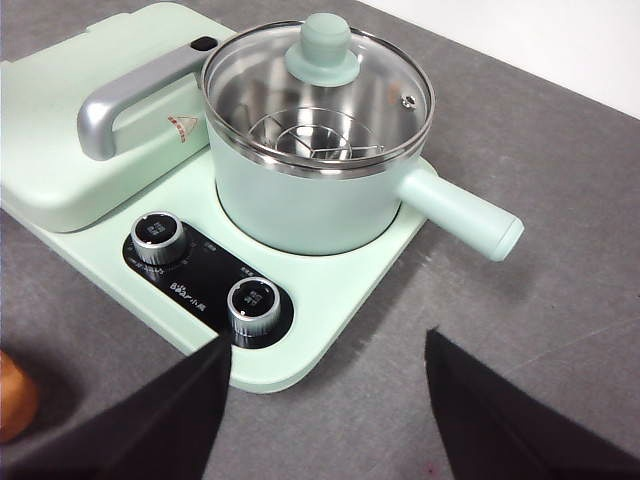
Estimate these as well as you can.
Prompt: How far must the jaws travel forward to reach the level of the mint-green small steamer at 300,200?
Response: roughly 17.3 cm

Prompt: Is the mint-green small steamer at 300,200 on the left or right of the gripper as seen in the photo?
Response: left

